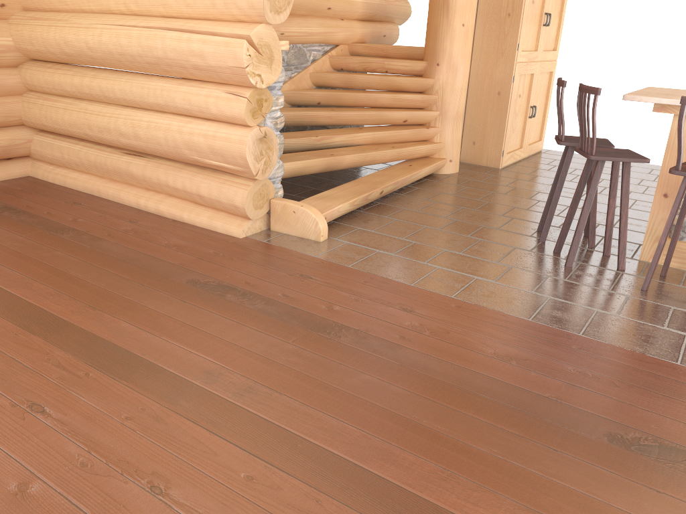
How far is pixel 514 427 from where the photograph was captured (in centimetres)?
264

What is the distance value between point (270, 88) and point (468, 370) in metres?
2.81

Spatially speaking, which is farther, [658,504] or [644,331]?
[644,331]

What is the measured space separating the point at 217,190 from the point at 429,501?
331 cm

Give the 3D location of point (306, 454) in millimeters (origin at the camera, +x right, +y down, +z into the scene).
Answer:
(-148, 801, 2411)

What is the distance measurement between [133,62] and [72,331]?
8.77ft

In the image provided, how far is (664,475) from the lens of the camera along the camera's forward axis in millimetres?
2388

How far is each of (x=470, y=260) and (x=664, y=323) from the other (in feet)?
4.57

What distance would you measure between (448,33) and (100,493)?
610 centimetres

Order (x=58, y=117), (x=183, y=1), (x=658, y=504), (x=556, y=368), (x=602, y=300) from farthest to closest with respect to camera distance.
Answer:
(x=58, y=117), (x=183, y=1), (x=602, y=300), (x=556, y=368), (x=658, y=504)

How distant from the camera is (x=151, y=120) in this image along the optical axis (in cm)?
508

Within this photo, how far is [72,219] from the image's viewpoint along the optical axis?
16.5 feet

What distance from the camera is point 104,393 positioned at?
2.73 meters

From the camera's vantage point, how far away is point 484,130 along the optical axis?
25.4 feet

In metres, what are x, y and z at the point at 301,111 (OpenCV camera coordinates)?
(-0.44, -1.57, 6.42)

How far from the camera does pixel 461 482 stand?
2.30 meters

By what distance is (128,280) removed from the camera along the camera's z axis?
3.92m

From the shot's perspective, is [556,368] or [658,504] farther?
[556,368]

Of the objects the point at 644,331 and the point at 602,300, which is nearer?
the point at 644,331

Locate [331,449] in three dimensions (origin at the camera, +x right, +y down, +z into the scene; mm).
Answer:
(-48, 792, 2444)

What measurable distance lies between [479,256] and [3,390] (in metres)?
3.31

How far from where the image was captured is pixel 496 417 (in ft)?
8.86

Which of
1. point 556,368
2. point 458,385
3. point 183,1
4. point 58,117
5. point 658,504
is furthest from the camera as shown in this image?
point 58,117
